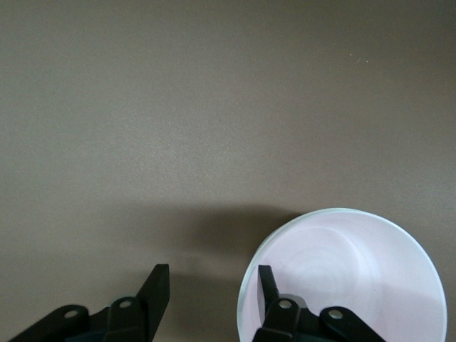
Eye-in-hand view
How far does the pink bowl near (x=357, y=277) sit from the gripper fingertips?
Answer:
About 11 centimeters
